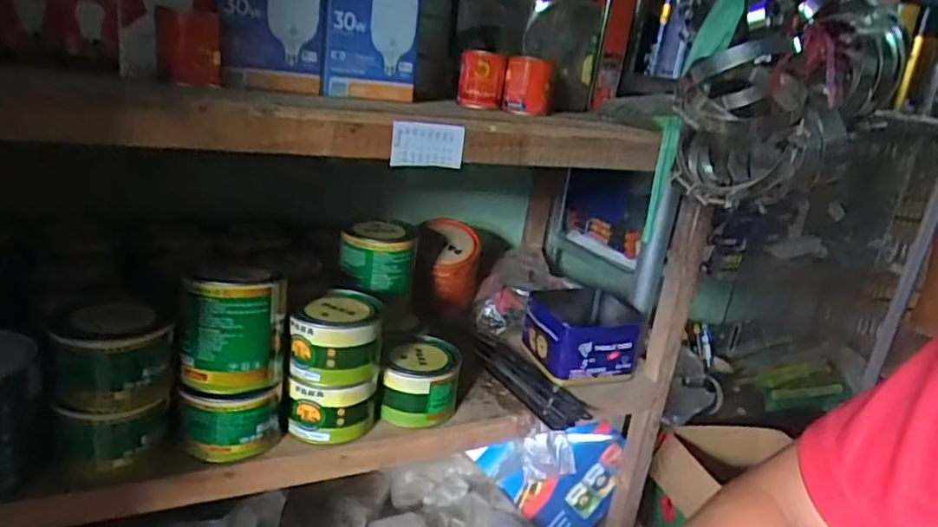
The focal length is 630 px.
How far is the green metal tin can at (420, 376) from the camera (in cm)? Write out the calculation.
Opposite edges: (420, 335), (420, 428)
Actual size ≈ 11.4 cm
Apparent size = 428 - 335 = 93 px
Depth = focal length × actual size / apparent size = 630 × 11.4 / 93 = 77.2 cm
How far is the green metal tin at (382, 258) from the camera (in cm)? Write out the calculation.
Opposite edges: (338, 258), (415, 258)
Actual size ≈ 10.3 cm
Apparent size = 415 - 338 = 77 px
Depth = focal length × actual size / apparent size = 630 × 10.3 / 77 = 84.3 cm
